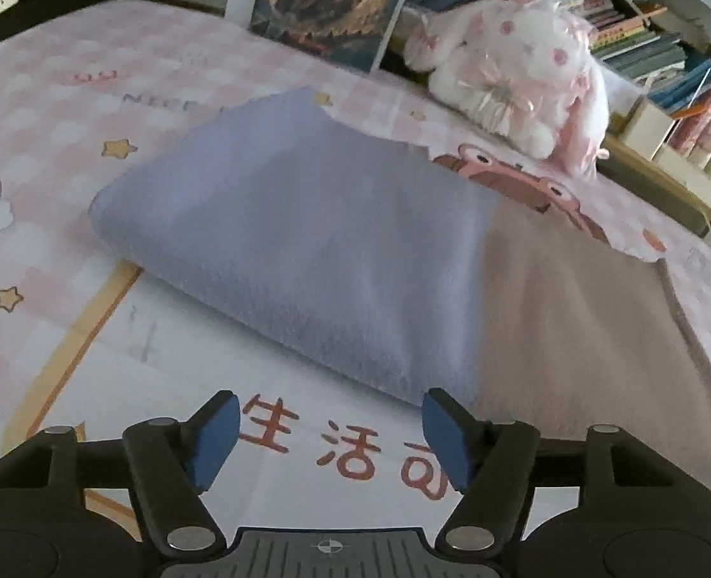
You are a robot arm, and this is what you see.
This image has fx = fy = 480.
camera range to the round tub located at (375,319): round tub not visible
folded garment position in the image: (331,241)
